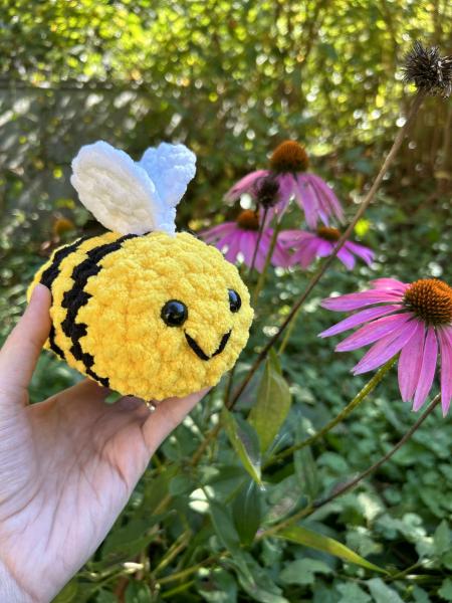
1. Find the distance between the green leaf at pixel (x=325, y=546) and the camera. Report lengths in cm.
The depth is 56.8 cm.
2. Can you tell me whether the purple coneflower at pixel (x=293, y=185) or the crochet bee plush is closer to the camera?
That would be the crochet bee plush.
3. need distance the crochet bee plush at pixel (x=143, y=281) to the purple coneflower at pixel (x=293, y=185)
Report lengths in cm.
I'd say 24.2 cm.
